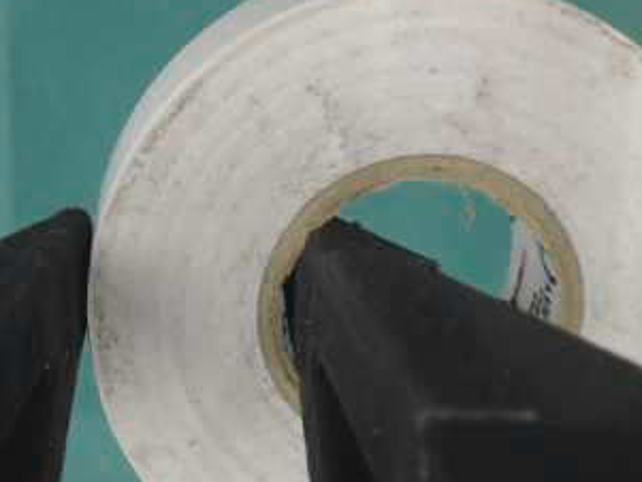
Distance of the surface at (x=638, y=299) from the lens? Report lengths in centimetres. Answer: Around 15.1 cm
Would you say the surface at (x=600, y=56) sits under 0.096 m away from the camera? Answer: Nope
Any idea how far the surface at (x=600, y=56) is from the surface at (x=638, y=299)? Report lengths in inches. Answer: Around 1.1 in
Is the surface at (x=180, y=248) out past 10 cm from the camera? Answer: Yep
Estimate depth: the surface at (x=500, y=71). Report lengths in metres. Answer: Around 0.138 m
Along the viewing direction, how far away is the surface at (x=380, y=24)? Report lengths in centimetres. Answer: Around 13.4 cm
